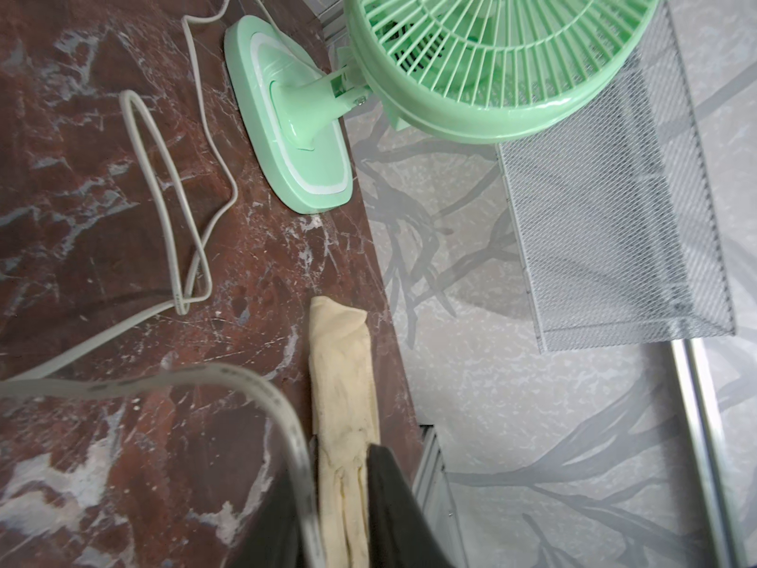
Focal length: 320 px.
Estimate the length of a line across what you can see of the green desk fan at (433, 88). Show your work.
Real size: about 29.5 cm
Endpoints: (244, 120), (626, 57)
Apparent size = sqrt((626 - 244)^2 + (120 - 57)^2) = 387 px
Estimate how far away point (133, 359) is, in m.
0.178
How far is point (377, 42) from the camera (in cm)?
22.2
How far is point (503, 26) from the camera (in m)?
0.214
